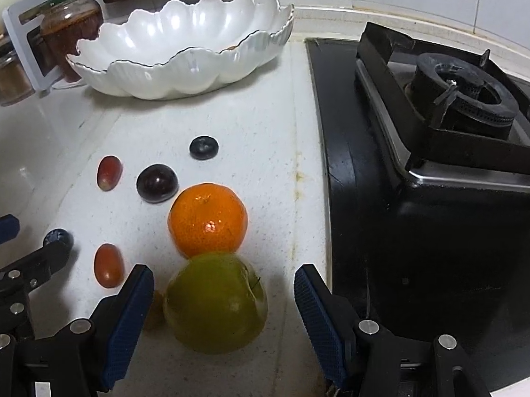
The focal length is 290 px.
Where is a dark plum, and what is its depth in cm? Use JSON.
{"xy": [157, 183], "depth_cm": 19.0}
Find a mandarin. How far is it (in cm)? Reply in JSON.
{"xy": [208, 218], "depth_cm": 14.9}
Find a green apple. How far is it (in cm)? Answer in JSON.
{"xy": [215, 303], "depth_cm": 10.7}
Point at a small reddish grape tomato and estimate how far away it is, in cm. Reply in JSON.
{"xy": [109, 265], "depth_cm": 16.0}
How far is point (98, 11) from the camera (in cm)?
34.8
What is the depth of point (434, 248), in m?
0.142
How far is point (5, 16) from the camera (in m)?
0.271
